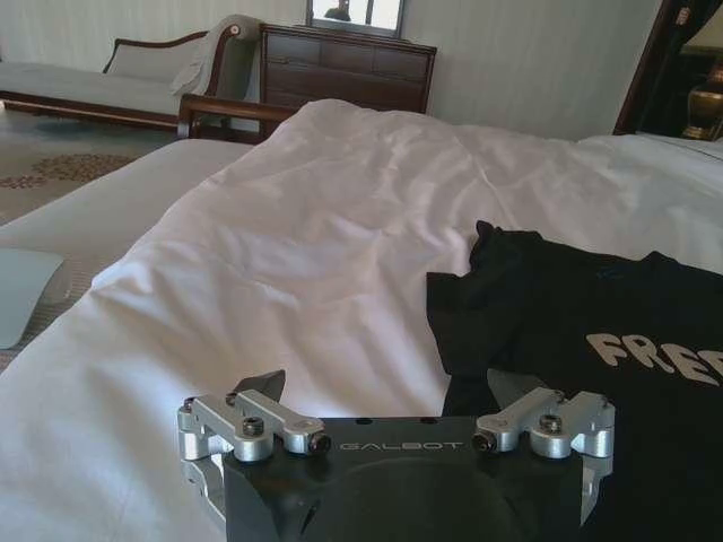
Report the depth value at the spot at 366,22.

3.18 m

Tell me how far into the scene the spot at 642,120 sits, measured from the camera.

3.24 m

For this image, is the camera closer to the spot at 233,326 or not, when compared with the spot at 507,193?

Yep

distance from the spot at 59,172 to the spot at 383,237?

2.54 m

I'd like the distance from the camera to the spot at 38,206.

2.02 m

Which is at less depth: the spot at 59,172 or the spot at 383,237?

The spot at 383,237

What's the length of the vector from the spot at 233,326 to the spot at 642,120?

3.77 m

